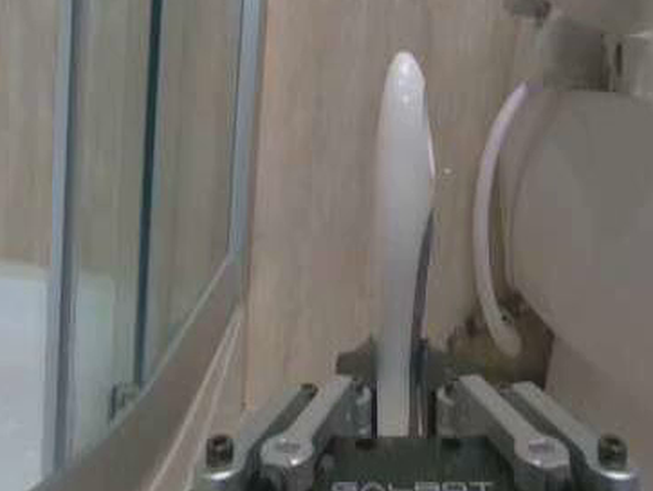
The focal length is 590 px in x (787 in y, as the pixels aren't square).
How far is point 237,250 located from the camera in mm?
869

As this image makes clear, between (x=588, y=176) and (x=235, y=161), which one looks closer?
(x=588, y=176)

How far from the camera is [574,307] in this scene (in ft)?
1.972

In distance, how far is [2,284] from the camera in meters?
0.881

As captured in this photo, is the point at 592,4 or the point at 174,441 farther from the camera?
the point at 174,441

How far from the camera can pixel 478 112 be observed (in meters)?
0.857

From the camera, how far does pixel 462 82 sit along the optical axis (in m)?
0.852

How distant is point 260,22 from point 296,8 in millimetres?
55

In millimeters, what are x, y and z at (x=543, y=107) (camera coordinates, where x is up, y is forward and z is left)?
(113, 620, -237)

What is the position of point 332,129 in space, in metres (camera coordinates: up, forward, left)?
(0.130, 0.868, -0.009)

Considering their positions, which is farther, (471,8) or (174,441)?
(471,8)

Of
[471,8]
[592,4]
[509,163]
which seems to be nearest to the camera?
[592,4]

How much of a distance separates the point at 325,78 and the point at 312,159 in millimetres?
92

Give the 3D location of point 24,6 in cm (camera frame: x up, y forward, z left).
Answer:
(25.7, 85.6, 42.9)

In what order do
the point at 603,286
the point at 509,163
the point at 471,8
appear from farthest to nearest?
1. the point at 471,8
2. the point at 509,163
3. the point at 603,286

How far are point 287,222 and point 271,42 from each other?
0.659 ft

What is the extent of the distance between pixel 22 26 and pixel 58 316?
57.8 cm

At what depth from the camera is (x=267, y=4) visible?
0.853 metres

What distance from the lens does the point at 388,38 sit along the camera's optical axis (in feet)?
2.771

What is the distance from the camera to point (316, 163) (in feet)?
2.871

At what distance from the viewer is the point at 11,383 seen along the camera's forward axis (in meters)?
0.741

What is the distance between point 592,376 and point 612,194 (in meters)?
0.220

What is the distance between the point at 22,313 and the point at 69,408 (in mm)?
472
